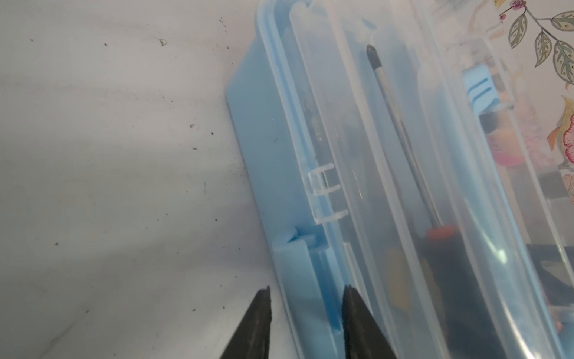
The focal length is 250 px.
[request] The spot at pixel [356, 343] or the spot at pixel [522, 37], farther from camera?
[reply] The spot at pixel [522, 37] is the farther one.
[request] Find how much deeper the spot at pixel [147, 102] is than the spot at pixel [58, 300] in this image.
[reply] Something like 3.0 centimeters.
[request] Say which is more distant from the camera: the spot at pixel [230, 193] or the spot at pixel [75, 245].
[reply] It would be the spot at pixel [230, 193].
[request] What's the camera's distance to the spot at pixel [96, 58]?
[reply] It's roughly 13.6 centimeters from the lens.
